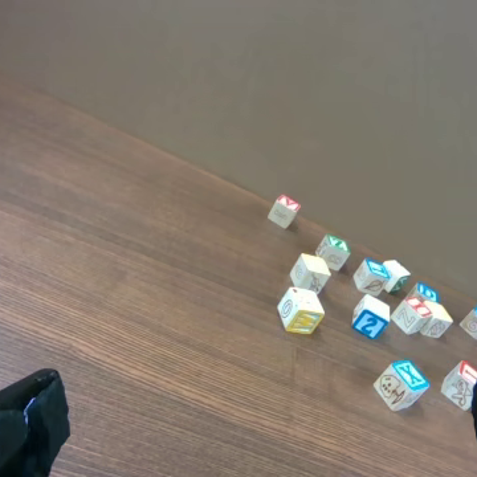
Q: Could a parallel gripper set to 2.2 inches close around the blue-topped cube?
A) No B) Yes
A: B
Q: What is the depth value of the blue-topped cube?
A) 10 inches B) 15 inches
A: B
